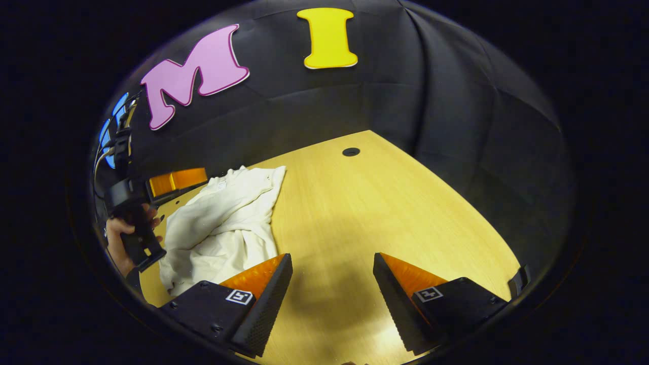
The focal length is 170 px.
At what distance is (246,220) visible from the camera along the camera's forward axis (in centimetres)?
30.7

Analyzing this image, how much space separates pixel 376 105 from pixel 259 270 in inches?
24.82

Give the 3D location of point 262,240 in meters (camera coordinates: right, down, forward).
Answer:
(-0.115, 0.111, 0.266)

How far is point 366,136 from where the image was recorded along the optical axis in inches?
21.78

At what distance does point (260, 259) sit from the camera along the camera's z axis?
23.2 cm

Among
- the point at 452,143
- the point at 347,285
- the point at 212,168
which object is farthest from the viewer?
the point at 212,168

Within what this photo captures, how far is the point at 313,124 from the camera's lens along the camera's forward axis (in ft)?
1.684

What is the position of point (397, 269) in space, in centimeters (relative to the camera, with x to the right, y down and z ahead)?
(5.6, 7.3, 10.2)

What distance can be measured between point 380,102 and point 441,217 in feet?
1.628

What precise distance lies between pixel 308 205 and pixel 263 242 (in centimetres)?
12.4

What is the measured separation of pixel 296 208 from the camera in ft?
1.095

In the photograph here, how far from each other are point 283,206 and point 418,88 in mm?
621

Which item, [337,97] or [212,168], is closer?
[337,97]

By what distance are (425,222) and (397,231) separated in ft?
0.183

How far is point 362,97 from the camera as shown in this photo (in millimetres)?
476

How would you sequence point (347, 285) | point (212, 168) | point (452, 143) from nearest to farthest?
point (347, 285) < point (452, 143) < point (212, 168)

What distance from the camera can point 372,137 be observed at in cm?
53.7

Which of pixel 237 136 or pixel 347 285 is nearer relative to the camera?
pixel 347 285

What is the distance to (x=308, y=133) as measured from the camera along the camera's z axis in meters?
0.537

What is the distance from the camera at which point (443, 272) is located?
0.500ft

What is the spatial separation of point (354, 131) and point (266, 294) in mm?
616

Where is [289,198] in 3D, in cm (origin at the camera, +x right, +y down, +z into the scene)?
(-8.2, 3.1, 36.6)

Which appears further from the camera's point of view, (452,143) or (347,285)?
(452,143)
